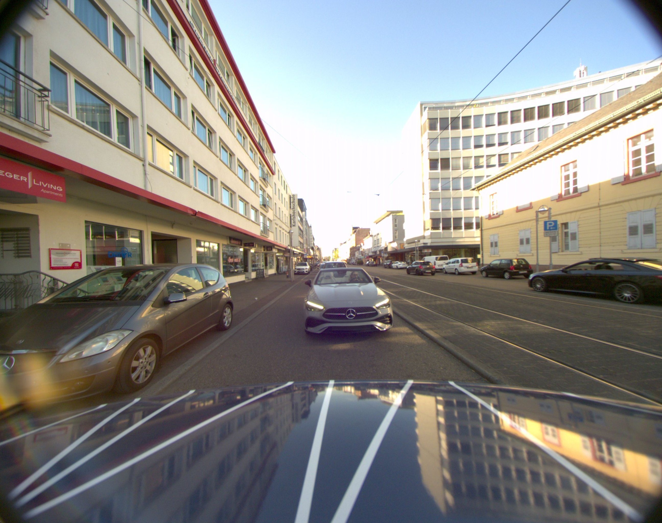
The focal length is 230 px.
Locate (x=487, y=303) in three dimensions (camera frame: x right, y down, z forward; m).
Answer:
(5.31, 1.34, 7.96)

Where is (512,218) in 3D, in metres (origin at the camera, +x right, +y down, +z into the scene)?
(15.95, -4.03, 20.51)

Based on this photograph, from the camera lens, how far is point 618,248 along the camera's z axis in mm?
13146

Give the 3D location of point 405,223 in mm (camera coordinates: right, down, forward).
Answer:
(15215, -8398, 48120)

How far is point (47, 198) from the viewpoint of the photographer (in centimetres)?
429

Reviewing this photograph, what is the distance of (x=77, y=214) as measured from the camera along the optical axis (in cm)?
608

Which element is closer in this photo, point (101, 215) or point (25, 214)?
point (25, 214)

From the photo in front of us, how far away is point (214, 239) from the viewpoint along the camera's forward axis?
13514 millimetres

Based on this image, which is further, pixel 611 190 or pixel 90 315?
pixel 611 190

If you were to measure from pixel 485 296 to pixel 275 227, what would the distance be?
2576 cm

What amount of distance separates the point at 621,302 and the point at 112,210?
16.8 meters

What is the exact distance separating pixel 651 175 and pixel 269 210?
28.2 m

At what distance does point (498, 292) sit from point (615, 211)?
1008 centimetres

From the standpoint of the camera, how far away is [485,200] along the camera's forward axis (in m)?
24.0

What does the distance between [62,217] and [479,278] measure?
22764 millimetres

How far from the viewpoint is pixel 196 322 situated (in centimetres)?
420

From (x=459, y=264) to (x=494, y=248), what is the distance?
14.8 ft

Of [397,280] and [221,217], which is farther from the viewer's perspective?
[397,280]

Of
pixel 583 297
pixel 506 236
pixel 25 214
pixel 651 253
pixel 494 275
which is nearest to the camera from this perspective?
pixel 25 214

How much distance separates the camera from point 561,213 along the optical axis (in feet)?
53.2

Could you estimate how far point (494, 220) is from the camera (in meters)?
22.8

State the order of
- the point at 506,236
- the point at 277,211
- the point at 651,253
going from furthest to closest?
1. the point at 277,211
2. the point at 506,236
3. the point at 651,253

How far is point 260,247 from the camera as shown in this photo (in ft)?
73.6
